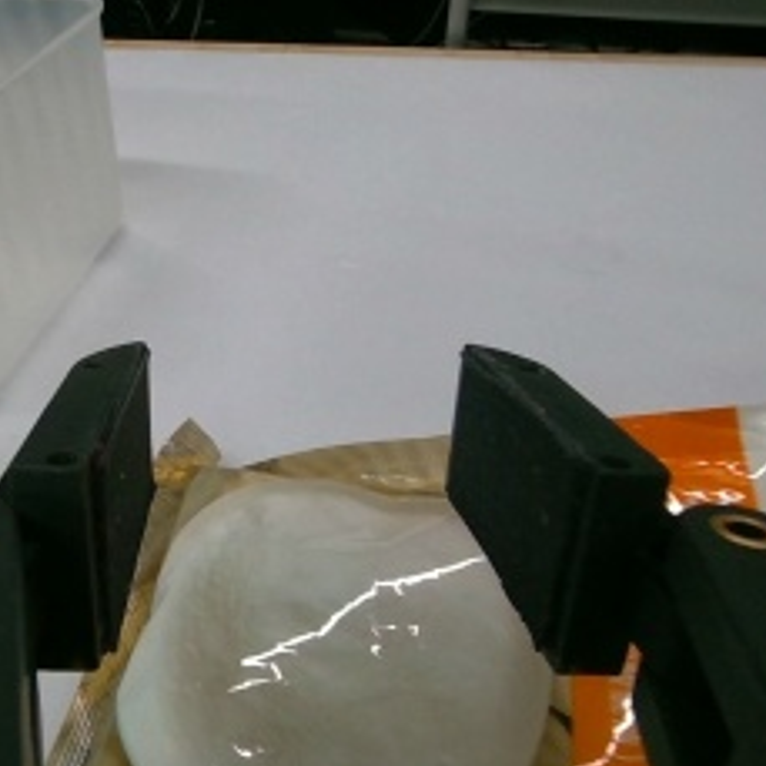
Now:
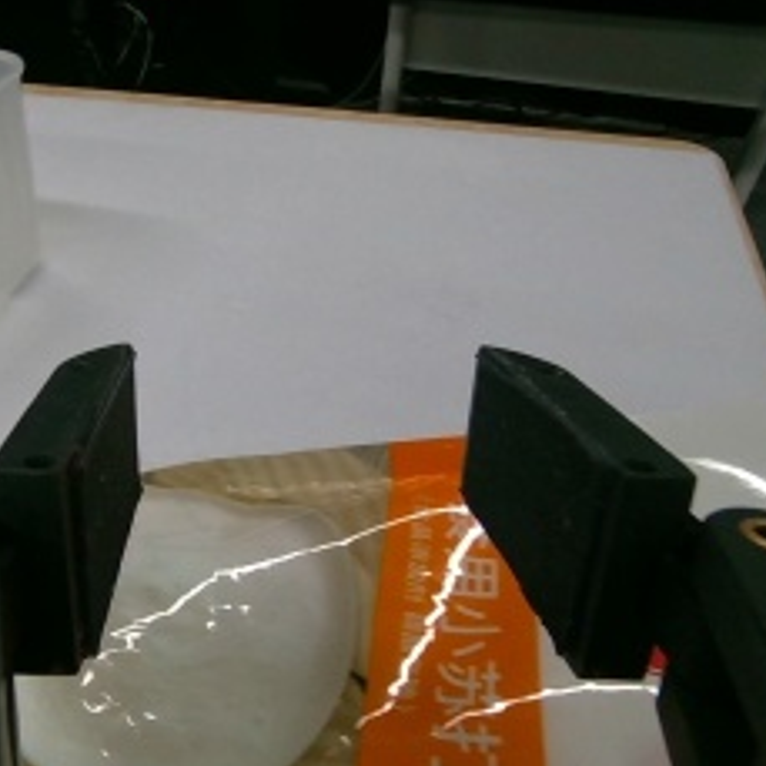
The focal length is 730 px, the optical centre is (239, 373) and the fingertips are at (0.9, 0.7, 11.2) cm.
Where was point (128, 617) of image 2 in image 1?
[271, 639]
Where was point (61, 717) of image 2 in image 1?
[207, 763]
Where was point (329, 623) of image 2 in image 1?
[517, 647]
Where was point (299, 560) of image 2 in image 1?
[473, 568]
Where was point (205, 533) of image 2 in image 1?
[352, 535]
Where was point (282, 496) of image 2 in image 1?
[430, 487]
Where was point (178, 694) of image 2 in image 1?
[345, 736]
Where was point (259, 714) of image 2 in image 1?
[444, 760]
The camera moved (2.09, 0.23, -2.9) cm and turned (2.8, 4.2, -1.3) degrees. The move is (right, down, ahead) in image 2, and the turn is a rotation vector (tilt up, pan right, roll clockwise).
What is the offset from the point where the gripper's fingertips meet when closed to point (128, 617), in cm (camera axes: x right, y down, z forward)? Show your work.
In image 1: (271, 639)
Lens distortion: small
Corrected for the turn = (271, 639) rotated by (-2.8, -4.2, 1.3) degrees = (211, 680)
Parallax in x = 211 - 128 = 83 px
Pixels from centre = 211 - 239 = -28 px
Depth = (focal length · move right - pixels from centre · move ahead) / parallax = (730 · 2.09 - (-28) · (-2.9)) / 83 = (1525.7 - 81.2) / 83 = 1444.5 / 83 = 17.4 cm
Right of the camera = (x - centre x) · depth / focal length = (128 - 239) · 17.4 / 730 = -2.6 cm
Down from the camera = (y - centre y) · depth / focal length = (617 - 373) · 17.4 / 730 = 5.8 cm
Offset = (right, down, depth) - fingertips = (-2.6, 5.8, 17.4) - (0.9, 0.7, 11.2) = (-3.5, 5.1, 6.2) cm
Between the fingers? no
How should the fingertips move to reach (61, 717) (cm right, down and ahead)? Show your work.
In image 1: (207, 763)
Lens distortion: small
Corrected for the turn = (207, 763) rotated by (-2.8, -4.2, 1.3) degrees = (142, 811)
Parallax in y = 811 - 717 = 94 px
Pixels from centre = 811 - 373 = 438 px
Depth = (focal length · move down - pixels from centre · move ahead) / parallax = (730 · 0.23 - 438 · (-2.9)) / 94 = (167.9 - (-1270.2)) / 94 = 1438.1 / 94 = 15.3 cm
Right of the camera = (x - centre x) · depth / focal length = (61 - 239) · 15.3 / 730 = -3.7 cm
Down from the camera = (y - centre y) · depth / focal length = (717 - 373) · 15.3 / 730 = 7.2 cm
Offset = (right, down, depth) - fingertips = (-3.7, 7.2, 15.3) - (0.9, 0.7, 11.2) = (-4.6, 6.5, 4.1) cm
Between the fingers? no
